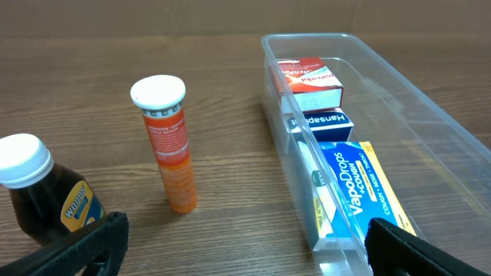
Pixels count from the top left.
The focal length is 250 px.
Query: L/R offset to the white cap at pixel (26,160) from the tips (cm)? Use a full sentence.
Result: The sideways correction needed to align the end effector with the white cap at pixel (26,160) is 12.9 centimeters left.
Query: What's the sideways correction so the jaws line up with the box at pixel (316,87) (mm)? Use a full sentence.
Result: Lining my fingers up with the box at pixel (316,87) takes a sideways move of 79 millimeters right.
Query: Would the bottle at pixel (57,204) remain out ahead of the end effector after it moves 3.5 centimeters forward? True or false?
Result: true
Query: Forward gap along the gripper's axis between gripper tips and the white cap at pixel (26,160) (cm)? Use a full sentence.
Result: Along where the gripper points, the separation between its tips and the white cap at pixel (26,160) is 5.3 centimeters.
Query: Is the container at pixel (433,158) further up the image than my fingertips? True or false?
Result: True.
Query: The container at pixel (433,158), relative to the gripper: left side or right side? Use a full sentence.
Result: From the hand's current position, the container at pixel (433,158) is to the right.
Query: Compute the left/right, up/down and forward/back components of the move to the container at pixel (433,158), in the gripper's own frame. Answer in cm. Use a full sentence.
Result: The hand-frame displacement from the fingertips to the container at pixel (433,158) is 18.0 centimeters right, 4.9 centimeters down and 13.5 centimeters forward.
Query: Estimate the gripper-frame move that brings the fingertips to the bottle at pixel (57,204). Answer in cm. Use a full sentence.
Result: Measured from the fingertips in the gripper's own frame, the bottle at pixel (57,204) lies 12.9 centimeters left, 4.2 centimeters down and 6.1 centimeters forward.
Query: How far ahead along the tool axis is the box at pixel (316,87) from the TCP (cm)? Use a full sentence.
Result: The fingertips would come level with the box at pixel (316,87) after a forward move of 20.9 centimeters.
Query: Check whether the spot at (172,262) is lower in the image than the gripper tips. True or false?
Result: True.
